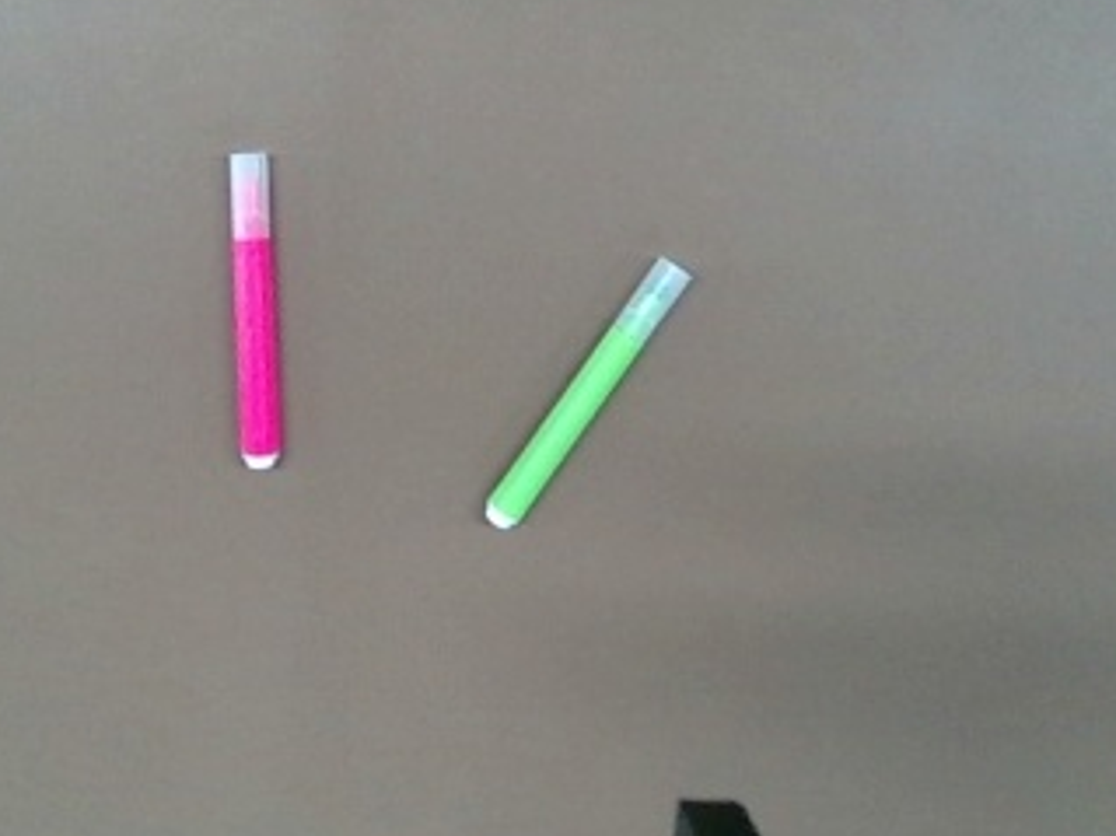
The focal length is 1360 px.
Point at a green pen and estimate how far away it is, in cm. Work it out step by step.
Pixel: (662, 285)
Opposite edges: (493, 525), (677, 265)
Size in pixels = √((677 − 493)² + (525 − 265)²) = 319 px
Actual size ≈ 13.3 cm
Depth = focal length × actual size ÷ size in pixels = 1360 × 13.3 ÷ 319 = 56.7 cm
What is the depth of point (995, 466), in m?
0.57
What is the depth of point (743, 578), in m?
0.58
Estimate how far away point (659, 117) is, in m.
0.56
